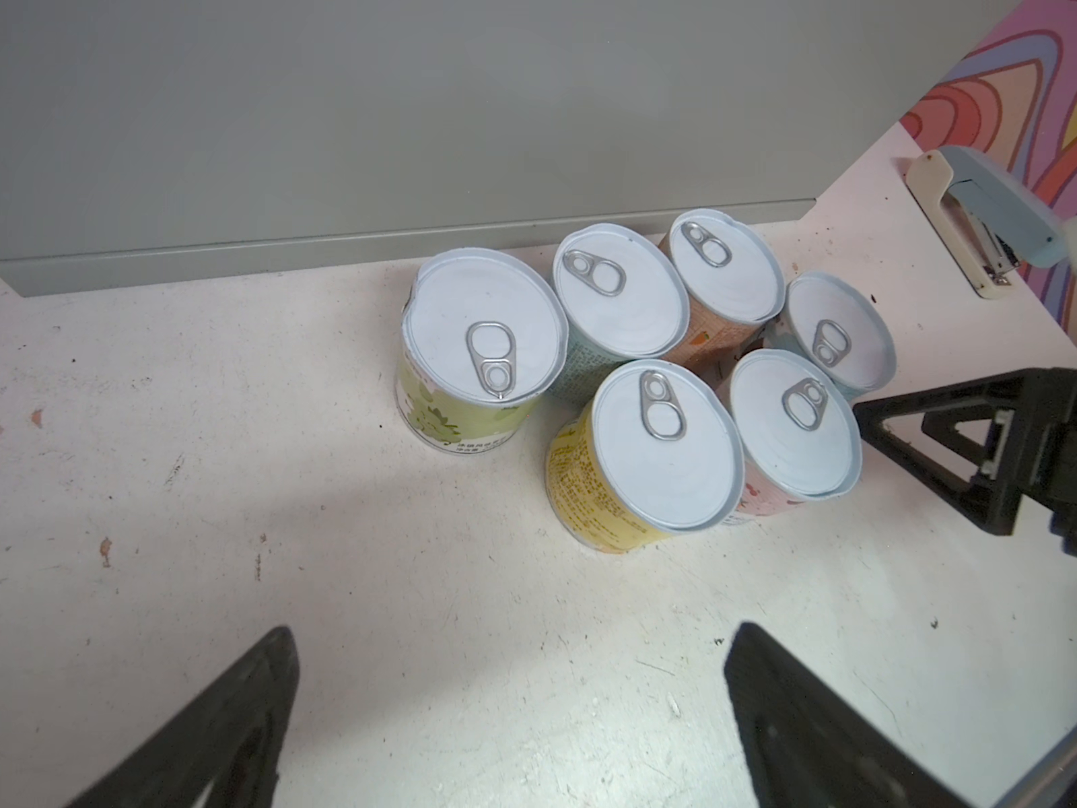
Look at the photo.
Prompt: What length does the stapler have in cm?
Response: 12.8 cm

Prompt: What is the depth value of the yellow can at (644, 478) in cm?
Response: 18.9 cm

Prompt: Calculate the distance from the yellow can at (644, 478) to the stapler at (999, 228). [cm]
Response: 49.4 cm

